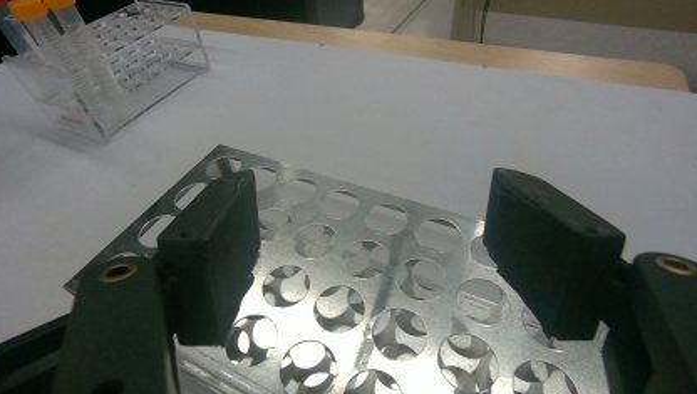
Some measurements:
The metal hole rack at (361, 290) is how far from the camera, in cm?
13.8cm

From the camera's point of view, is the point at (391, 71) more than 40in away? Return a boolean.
false

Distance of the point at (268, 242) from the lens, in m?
0.157m

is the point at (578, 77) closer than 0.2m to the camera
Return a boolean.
false

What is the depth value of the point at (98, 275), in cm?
6.5cm

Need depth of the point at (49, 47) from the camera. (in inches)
11.5in

